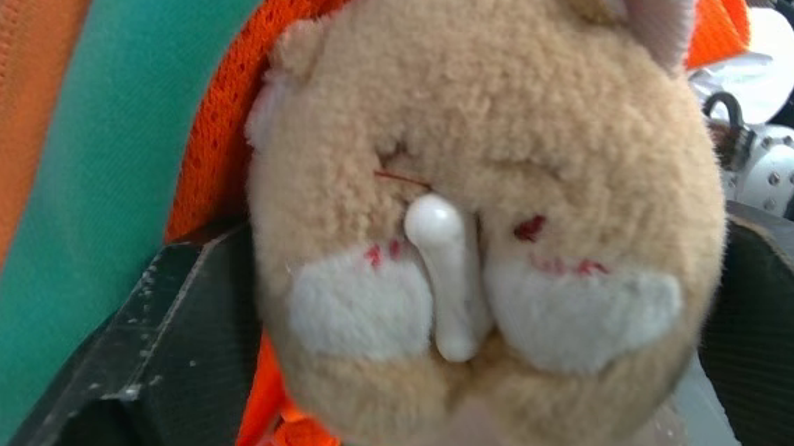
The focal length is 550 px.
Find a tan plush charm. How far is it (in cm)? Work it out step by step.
Pixel: (485, 202)
Endpoints: (254, 225), (715, 161)
Span in the image = sqrt((715 - 254)^2 + (225 - 161)^2) = 465 px
Physical span: about 6.1 cm
Depth = focal length * physical span / span in the image = 550 * 6.1 / 465 = 7.2 cm
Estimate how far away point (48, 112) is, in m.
0.076
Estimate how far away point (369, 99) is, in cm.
6.9
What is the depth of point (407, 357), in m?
0.075
